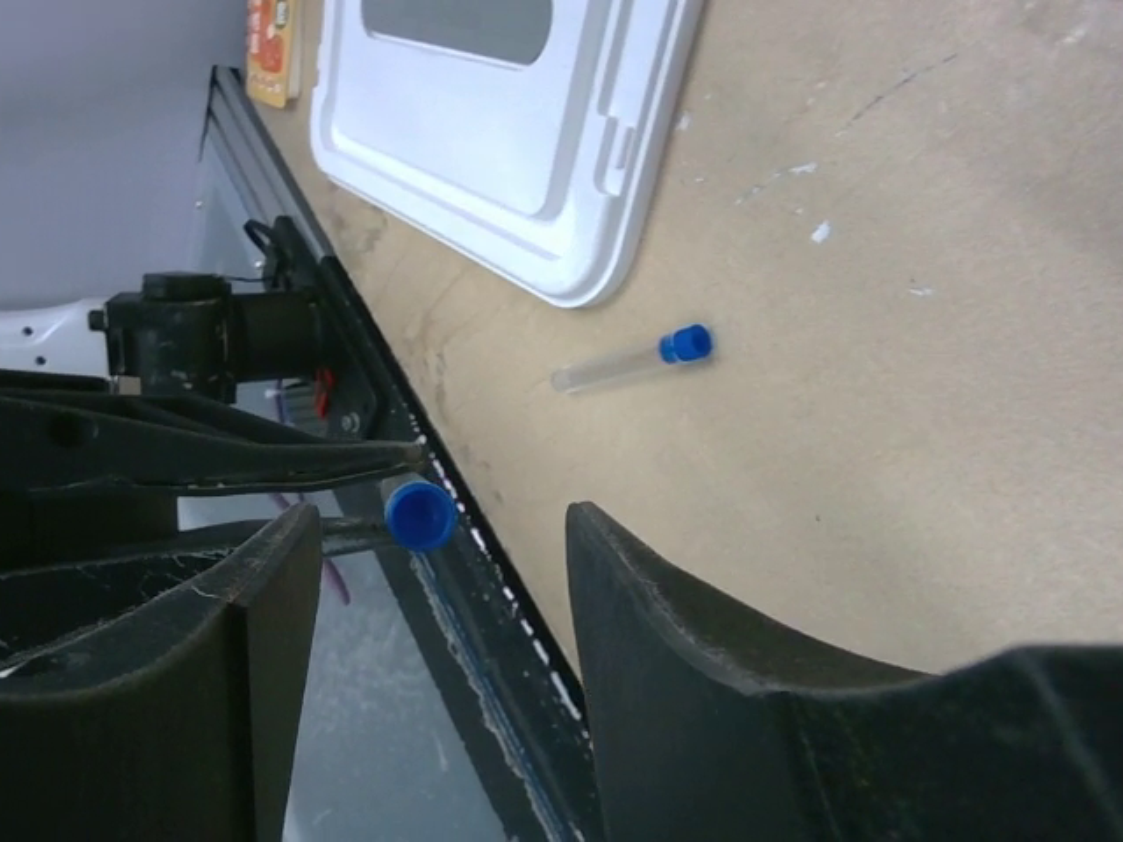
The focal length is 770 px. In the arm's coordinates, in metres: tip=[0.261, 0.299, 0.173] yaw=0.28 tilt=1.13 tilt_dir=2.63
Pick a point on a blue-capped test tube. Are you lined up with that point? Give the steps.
Blue-capped test tube: pixel (681, 346)
Going straight down, the gripper lands at: (876, 426)
Offset right in the image: about -0.069 m
Offset up in the image: about 0.022 m
Image right, in the arm's axes = (cos(yaw), sin(yaw)) = (cos(0.28), sin(0.28)) = (0.961, 0.276)
Image up, in the arm's axes = (-sin(yaw), cos(yaw)) = (-0.276, 0.961)
Move = offset right * image right + offset up * image up = -0.069 * (0.961, 0.276) + 0.022 * (-0.276, 0.961) = (-0.072, 0.002) m
Target = tip + move = (0.261, 0.299) + (-0.072, 0.002) = (0.189, 0.301) m
Distance to move = sqrt((-0.072)^2 + 0.002^2) = 0.072 m
Lined up (within 0.02 m)? 0.072 >= 0.02, so no
